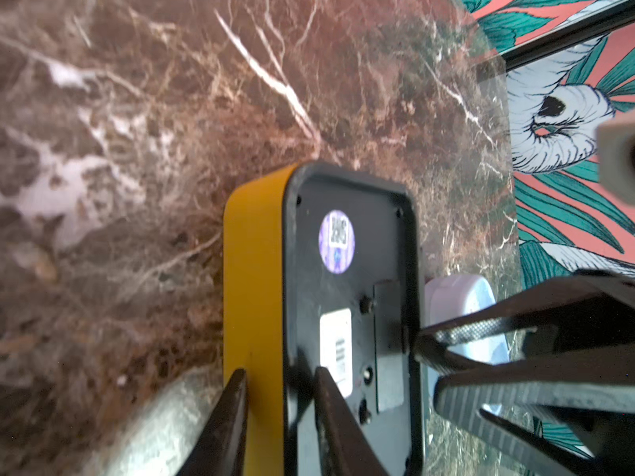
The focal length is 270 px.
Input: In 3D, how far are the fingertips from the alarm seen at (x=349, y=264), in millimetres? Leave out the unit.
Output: 50
